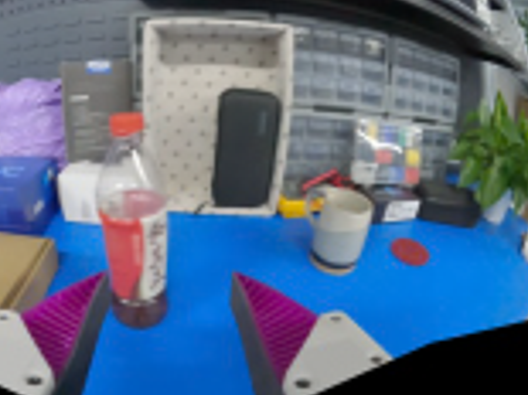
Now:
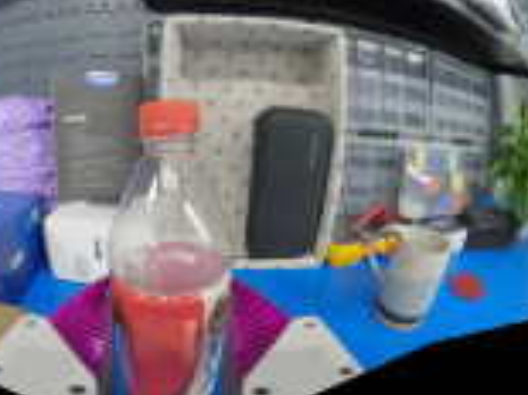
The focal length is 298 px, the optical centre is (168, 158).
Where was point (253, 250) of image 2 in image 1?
[218, 199]
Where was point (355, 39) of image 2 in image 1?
[314, 28]
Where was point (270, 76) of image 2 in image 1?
[234, 61]
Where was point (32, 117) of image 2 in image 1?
[44, 97]
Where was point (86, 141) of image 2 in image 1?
[88, 115]
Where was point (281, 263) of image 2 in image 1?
[240, 211]
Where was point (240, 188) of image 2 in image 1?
[208, 150]
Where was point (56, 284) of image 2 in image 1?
[66, 225]
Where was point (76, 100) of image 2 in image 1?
[79, 83]
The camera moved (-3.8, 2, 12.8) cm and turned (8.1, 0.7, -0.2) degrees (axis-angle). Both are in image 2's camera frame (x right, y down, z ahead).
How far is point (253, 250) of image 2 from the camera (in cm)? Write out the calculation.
Same point in image 1: (218, 199)
Lens distortion: too large to triangulate
Depth by eye ≈ 40.4 cm
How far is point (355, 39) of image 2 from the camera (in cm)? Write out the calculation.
Same point in image 1: (314, 28)
Lens distortion: too large to triangulate
Depth by eye ≈ 40.3 cm
